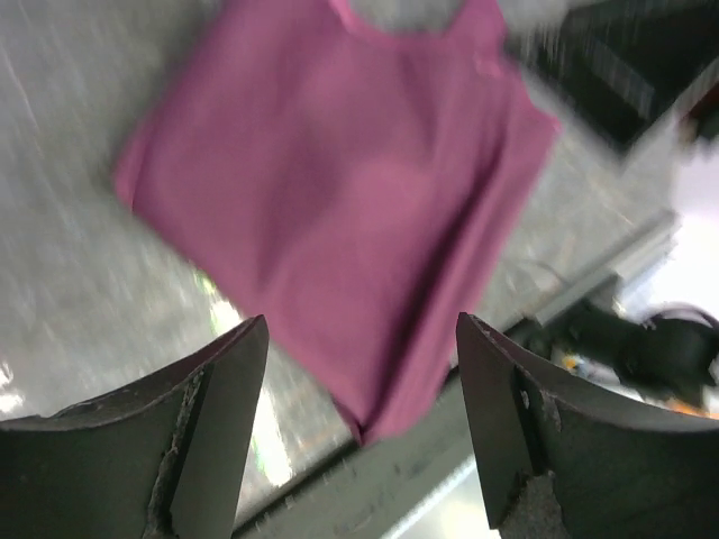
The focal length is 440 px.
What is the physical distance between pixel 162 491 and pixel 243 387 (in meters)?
0.045

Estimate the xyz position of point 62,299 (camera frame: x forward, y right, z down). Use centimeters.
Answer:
(18.3, -12.7, 1.2)

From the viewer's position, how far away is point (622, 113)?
179 millimetres

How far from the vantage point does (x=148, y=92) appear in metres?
0.182

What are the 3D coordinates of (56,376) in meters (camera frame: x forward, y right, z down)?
(0.190, -0.135, 0.046)

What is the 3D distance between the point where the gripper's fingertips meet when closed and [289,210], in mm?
104

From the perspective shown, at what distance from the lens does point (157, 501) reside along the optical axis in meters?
0.073

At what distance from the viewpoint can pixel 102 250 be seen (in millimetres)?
187

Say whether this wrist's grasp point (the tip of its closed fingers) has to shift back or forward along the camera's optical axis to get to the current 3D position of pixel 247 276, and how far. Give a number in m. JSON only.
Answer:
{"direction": "forward", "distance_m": 0.078}

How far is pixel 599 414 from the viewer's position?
0.240 ft

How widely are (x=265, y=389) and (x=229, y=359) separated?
0.544 feet

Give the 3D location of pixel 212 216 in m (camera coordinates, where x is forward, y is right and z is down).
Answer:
(0.212, -0.074, -0.027)

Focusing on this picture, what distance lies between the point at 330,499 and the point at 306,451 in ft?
0.190

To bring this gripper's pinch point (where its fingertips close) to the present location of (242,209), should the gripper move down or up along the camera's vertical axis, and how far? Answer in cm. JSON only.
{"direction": "up", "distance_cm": 5.0}

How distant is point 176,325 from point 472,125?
0.236 meters

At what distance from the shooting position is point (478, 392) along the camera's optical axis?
0.408ft

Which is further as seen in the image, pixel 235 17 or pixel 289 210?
pixel 289 210

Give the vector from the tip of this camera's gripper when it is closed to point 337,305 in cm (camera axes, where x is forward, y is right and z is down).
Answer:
(12.7, -1.6, 0.3)

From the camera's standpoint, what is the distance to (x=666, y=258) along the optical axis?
69.6cm

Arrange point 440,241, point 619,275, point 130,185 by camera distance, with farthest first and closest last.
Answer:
point 619,275 > point 440,241 > point 130,185

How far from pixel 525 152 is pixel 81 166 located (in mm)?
314

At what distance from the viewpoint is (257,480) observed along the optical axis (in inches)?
11.05

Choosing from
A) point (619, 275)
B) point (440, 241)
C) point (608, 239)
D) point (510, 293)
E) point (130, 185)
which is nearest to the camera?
point (130, 185)

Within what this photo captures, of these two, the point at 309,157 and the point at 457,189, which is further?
the point at 457,189

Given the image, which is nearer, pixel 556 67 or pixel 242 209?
pixel 556 67

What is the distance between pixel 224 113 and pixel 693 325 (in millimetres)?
453

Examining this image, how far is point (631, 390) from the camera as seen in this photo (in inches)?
17.59
